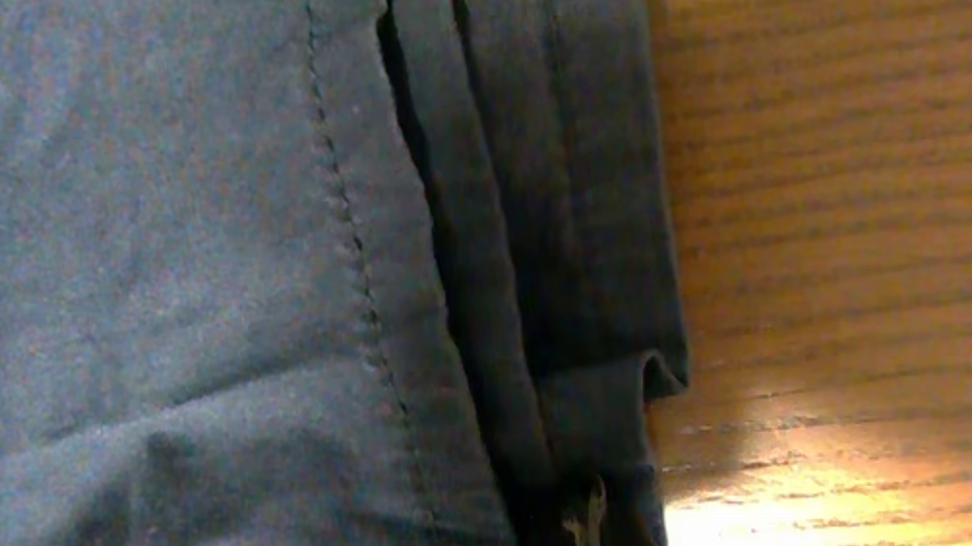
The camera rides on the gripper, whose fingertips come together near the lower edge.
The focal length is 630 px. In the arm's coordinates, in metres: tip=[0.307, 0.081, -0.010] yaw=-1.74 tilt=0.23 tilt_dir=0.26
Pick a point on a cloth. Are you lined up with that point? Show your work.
Cloth: pixel (328, 322)
Going straight down, the gripper lands at: (582, 524)
Error right in the image ≈ -0.037 m
Error up in the image ≈ 0.031 m
Image right, in the arm's axes = (cos(yaw), sin(yaw)) = (cos(-1.74), sin(-1.74)) = (-0.168, -0.986)
Image up, in the arm's axes = (-sin(yaw), cos(yaw)) = (0.986, -0.168)
Move = error right * image right + error up * image up = -0.037 * (-0.168, -0.986) + 0.031 * (0.986, -0.168) = (0.037, 0.031) m
Target = tip + move = (0.307, 0.081) + (0.037, 0.031) = (0.344, 0.112) m
Length of the move = sqrt(0.037^2 + 0.031^2) = 0.048 m
Lined up (within 0.02 m)? 0.048 >= 0.02, so no
